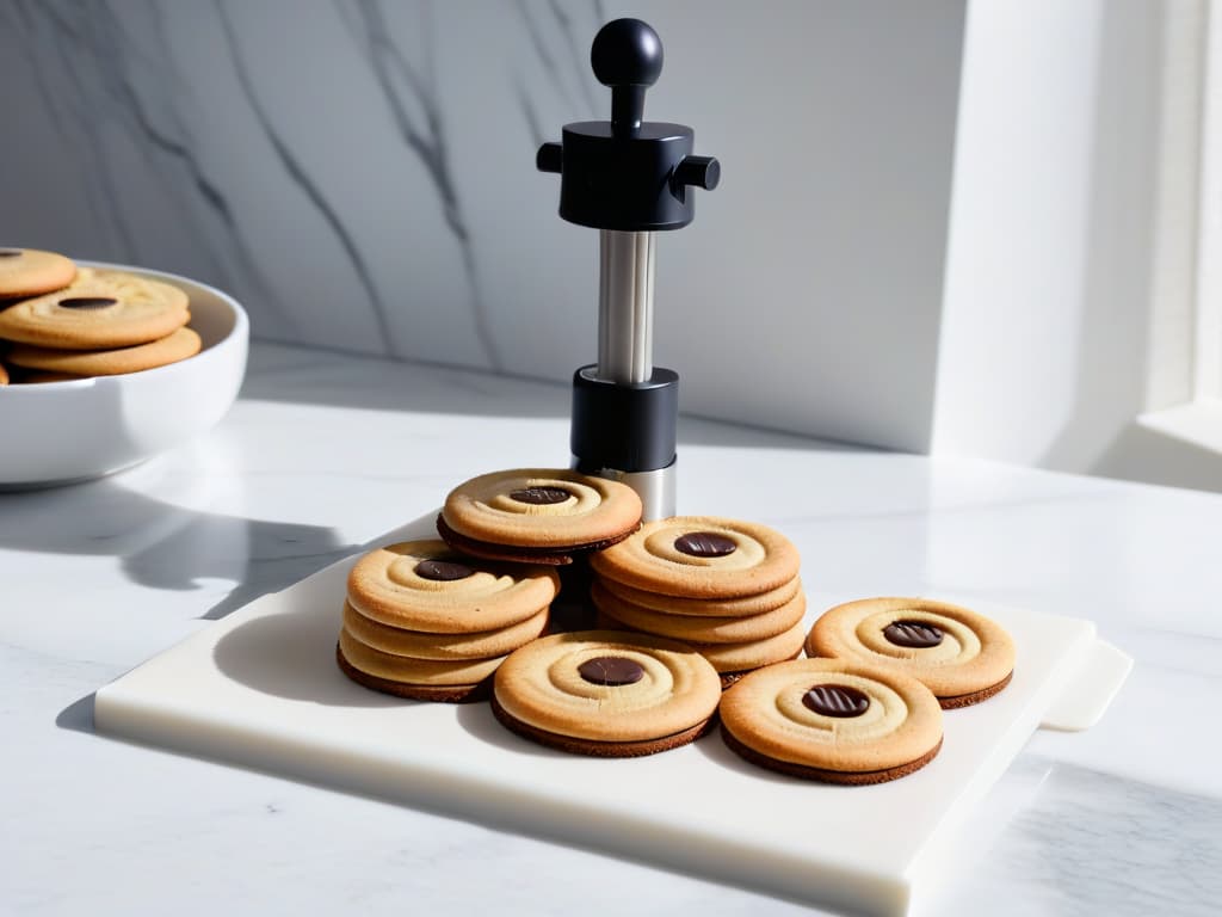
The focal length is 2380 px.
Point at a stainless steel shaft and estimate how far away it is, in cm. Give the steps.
Position in the image: (625, 306)
Edge pixels: (625, 233), (625, 383)
Span in the image = 383 − 233 = 150 px
Real span ≈ 4.6 cm
Depth = focal length × real span ÷ span in the image = 2380 × 4.6 ÷ 150 = 73.0 cm
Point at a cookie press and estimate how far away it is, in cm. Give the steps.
Position in the image: (627, 223)
Edge pixels: (627, 22), (646, 517)
Span in the image = √((646 − 627)² + (517 − 22)²) = 495 px
Real span ≈ 14.8 cm
Depth = focal length × real span ÷ span in the image = 2380 × 14.8 ÷ 495 = 71.2 cm
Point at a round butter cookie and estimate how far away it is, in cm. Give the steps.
Position in the image: (605, 693)
Edge pixels: (493, 690), (720, 695)
Span in the image = √((720 − 493)² + (695 − 690)²) = 227 px
Real span ≈ 6.1 cm
Depth = focal length × real span ÷ span in the image = 2380 × 6.1 ÷ 227 = 64.0 cm
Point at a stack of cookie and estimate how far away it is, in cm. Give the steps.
Position in the image: (437, 620)
Edge pixels: (341, 634), (554, 596)
Span in the image = √((554 − 341)² + (634 − 596)²) = 216 px
Real span ≈ 6.0 cm
Depth = focal length × real span ÷ span in the image = 2380 × 6.0 ÷ 216 = 66.1 cm
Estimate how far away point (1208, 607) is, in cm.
76.6
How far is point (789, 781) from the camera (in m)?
0.617
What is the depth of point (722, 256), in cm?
95.1
